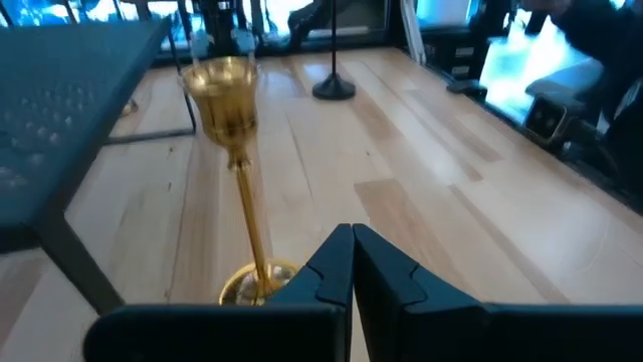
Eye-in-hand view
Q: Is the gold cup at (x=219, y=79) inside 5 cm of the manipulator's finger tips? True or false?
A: false
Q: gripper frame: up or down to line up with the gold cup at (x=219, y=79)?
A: up
